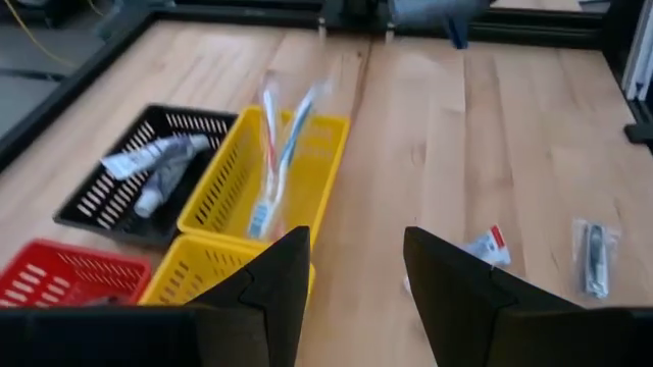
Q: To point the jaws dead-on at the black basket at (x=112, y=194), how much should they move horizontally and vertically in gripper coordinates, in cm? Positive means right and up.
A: [-22.4, -6.1]
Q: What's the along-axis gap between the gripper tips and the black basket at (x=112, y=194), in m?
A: 0.203
